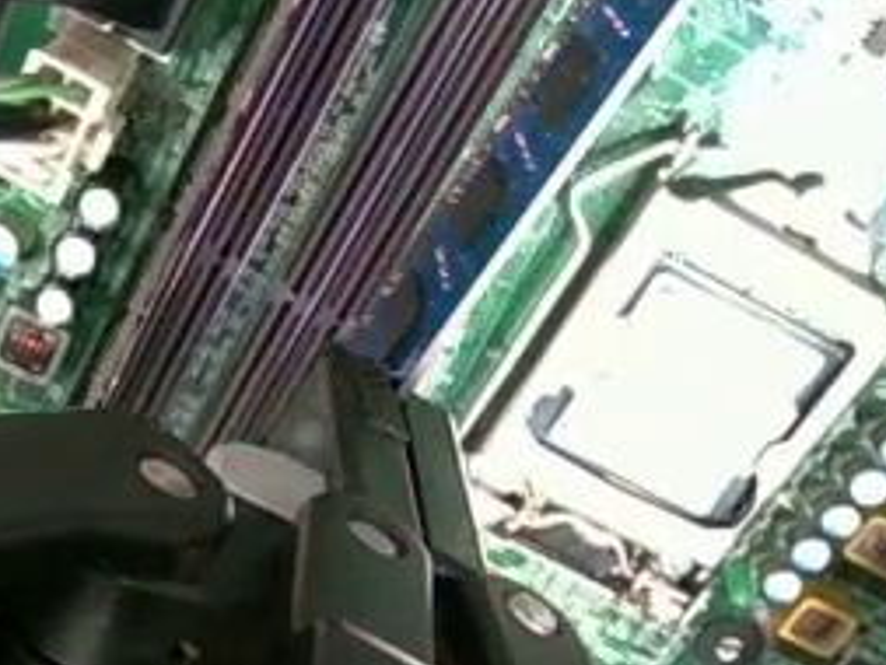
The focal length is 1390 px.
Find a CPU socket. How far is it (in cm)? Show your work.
Pixel: (709, 344)
Endpoints: (568, 513), (796, 242)
Size in the image = sqrt((796 - 568)^2 + (513 - 242)^2) = 354 px
Physical size ≈ 5.5 cm
Depth = focal length * physical size / size in the image = 1390 * 5.5 / 354 = 21.6 cm
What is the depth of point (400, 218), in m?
0.212
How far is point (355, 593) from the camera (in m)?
0.111
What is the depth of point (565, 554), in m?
0.240
